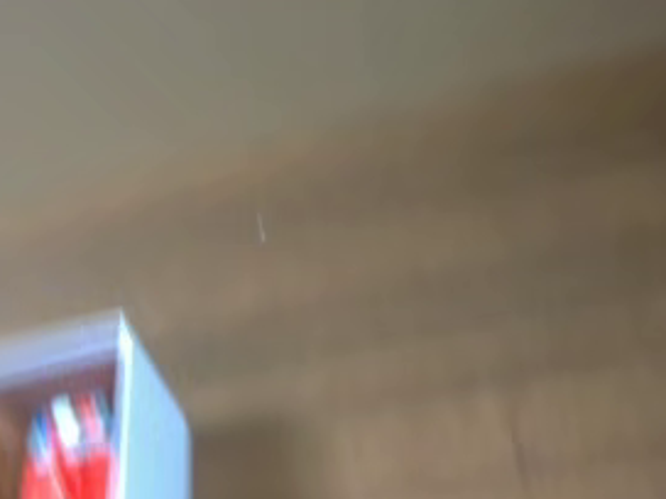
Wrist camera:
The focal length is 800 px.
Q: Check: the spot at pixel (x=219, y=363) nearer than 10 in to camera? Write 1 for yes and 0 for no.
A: 0
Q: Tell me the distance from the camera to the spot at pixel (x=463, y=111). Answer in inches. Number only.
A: 24.8
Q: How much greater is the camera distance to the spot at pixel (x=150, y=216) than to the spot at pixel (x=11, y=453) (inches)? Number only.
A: 9.1
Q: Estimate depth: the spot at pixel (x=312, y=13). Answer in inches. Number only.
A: 23.2
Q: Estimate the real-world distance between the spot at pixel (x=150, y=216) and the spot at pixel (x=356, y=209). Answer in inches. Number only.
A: 6.5
